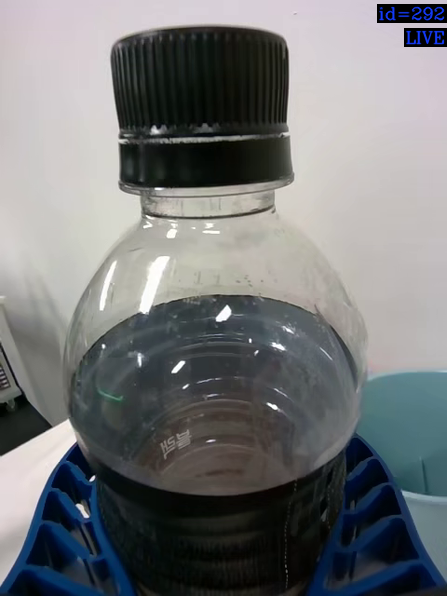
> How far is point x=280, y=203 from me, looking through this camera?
around 440 mm
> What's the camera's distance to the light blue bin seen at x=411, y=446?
around 358 mm
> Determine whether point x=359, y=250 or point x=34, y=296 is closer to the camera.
point x=359, y=250
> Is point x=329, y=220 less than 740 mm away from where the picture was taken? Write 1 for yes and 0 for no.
1
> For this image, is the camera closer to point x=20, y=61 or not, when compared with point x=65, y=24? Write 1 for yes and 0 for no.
0
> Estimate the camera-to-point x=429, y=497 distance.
around 229 mm
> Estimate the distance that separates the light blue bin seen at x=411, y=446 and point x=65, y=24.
around 825 mm
